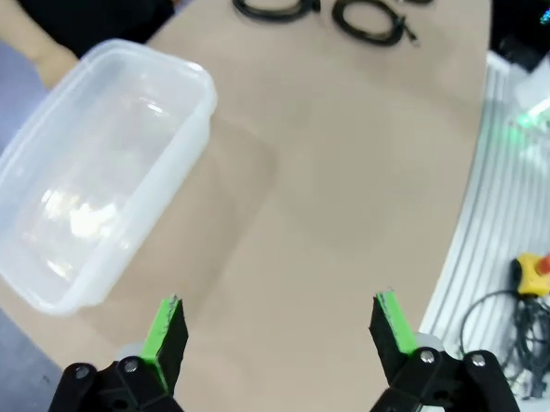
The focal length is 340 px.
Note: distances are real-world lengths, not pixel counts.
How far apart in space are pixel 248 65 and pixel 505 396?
1.796 ft

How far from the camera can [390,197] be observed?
456 mm

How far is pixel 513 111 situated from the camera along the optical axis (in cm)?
70.4

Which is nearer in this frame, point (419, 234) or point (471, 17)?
point (419, 234)

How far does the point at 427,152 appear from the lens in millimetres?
485

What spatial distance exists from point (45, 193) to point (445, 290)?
0.690m

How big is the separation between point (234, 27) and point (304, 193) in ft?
1.128

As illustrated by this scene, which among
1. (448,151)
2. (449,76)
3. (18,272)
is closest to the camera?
(18,272)

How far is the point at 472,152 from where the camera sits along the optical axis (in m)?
0.492

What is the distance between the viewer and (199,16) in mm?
561

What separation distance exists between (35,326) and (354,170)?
1.663 ft

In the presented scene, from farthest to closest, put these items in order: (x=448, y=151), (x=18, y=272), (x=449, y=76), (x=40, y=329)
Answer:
(x=449, y=76)
(x=448, y=151)
(x=40, y=329)
(x=18, y=272)

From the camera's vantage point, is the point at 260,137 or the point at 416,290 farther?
the point at 260,137

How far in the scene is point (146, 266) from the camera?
40.7cm

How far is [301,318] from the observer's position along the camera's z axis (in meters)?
0.396

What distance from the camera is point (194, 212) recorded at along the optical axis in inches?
17.12

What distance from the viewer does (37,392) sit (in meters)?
1.072

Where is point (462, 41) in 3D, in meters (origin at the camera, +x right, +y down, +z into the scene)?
(0.402, -0.357, 0.588)

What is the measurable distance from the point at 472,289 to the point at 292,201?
0.411 metres

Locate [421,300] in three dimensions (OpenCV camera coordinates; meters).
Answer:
(0.194, 0.126, 0.408)

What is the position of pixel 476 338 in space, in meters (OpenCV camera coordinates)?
(0.381, 0.252, 0.525)

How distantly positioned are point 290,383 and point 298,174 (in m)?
0.274

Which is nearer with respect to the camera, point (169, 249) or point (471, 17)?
point (169, 249)
